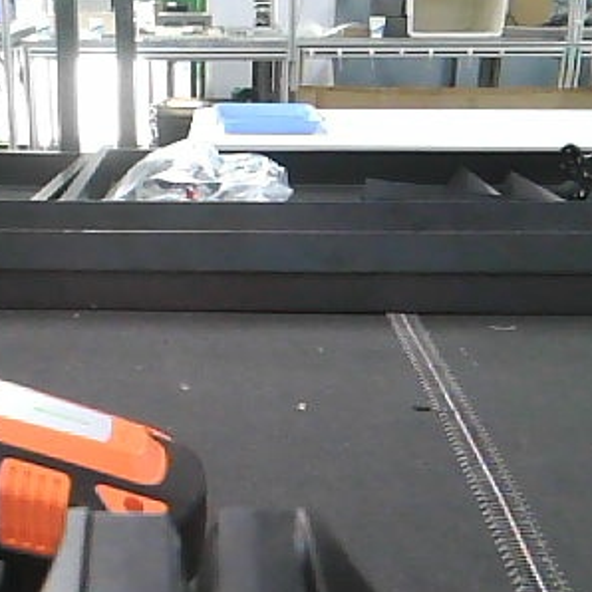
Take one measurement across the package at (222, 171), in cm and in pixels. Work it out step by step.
True span: about 27.1 cm
Endpoints: (130, 169), (285, 173)
Apparent span = sqrt((285 - 130)^2 + (173 - 169)^2) = 155 px
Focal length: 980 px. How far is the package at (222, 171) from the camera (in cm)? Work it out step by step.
Distance = focal length * true span / apparent span = 980 * 27.1 / 155 = 171.3 cm
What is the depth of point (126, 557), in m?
0.104
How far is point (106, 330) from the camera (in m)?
0.890
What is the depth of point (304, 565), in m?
0.104
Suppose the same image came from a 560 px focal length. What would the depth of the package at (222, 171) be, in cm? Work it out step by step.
Distance = focal length * true span / apparent span = 560 * 27.1 / 155 = 97.9 cm
